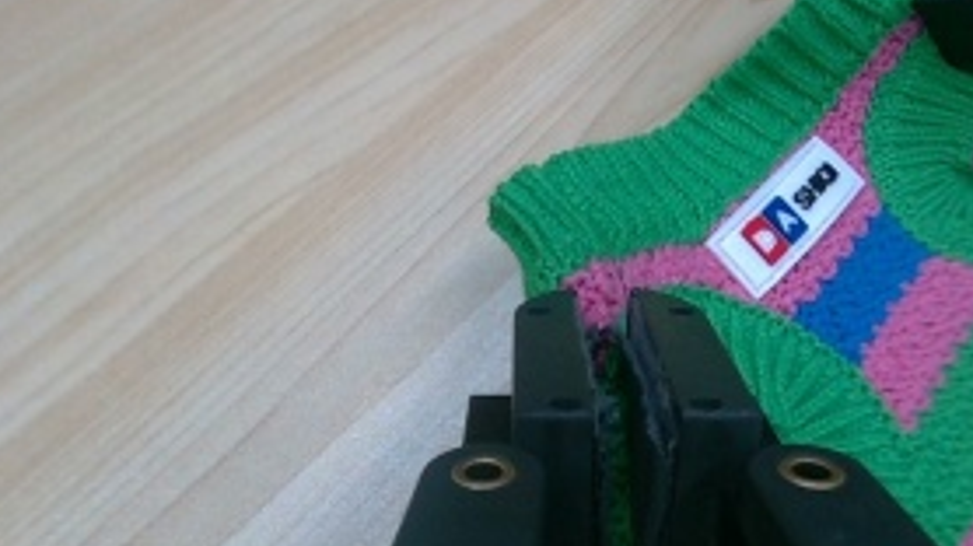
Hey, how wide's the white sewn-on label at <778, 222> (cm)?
1.5
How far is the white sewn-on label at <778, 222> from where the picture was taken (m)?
0.142
